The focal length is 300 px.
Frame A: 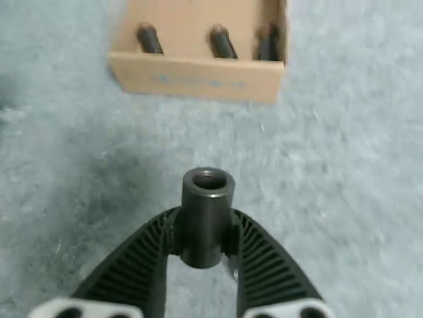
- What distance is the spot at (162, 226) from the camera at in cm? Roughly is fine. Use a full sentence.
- The distance between the lens and the spot at (162, 226) is 11 centimetres.
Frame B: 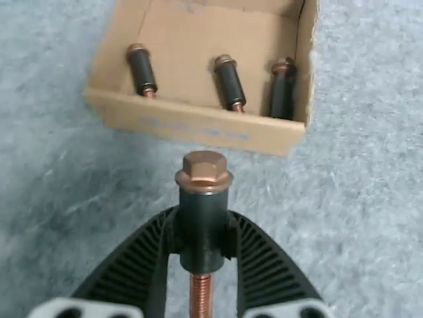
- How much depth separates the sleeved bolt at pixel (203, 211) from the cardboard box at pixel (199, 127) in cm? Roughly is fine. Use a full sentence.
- The depth gap between the sleeved bolt at pixel (203, 211) and the farther cardboard box at pixel (199, 127) is 11 centimetres.
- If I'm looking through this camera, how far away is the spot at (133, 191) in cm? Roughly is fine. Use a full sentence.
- The estimated depth of the spot at (133, 191) from the camera is 23 centimetres.
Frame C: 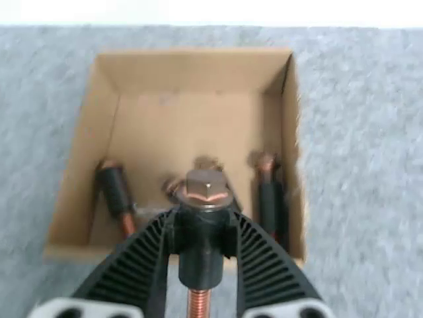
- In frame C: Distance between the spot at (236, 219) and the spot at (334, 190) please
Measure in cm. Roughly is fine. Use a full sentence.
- A straight line from the spot at (236, 219) to the spot at (334, 190) would be 14 centimetres long.
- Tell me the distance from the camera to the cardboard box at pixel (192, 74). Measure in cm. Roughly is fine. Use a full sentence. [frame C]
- The distance from the camera to the cardboard box at pixel (192, 74) is 25 centimetres.
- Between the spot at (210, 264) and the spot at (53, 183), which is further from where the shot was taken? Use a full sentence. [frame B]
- Given the spot at (53, 183) and the spot at (210, 264), the farther one from the lens is the spot at (53, 183).
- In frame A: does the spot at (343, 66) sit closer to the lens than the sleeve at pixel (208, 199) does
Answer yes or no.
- no
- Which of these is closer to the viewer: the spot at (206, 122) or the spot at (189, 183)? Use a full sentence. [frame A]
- Comparing the spot at (206, 122) and the spot at (189, 183), the smaller distance from the camera belongs to the spot at (189, 183).
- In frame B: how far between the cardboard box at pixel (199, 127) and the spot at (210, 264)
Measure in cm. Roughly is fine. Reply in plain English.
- Straight-line distance, the cardboard box at pixel (199, 127) to the spot at (210, 264): 12 centimetres.
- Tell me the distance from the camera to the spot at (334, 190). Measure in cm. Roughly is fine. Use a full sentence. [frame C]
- The picture puts the spot at (334, 190) at a depth of 23 centimetres.
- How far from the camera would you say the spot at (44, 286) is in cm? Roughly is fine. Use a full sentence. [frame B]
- The spot at (44, 286) lies at roughly 20 centimetres from the camera.
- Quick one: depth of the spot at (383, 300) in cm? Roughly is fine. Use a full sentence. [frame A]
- The z-distance from the camera to the spot at (383, 300) is 21 centimetres.
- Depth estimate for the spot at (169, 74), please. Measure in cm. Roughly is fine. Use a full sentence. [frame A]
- The spot at (169, 74) sits 26 centimetres from the camera.
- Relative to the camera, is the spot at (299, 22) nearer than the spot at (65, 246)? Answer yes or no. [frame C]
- no
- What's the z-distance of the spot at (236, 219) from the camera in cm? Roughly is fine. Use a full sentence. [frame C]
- The camera depth at the spot at (236, 219) is 12 centimetres.
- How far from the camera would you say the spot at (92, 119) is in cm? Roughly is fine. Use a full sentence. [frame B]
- The picture puts the spot at (92, 119) at a depth of 25 centimetres.
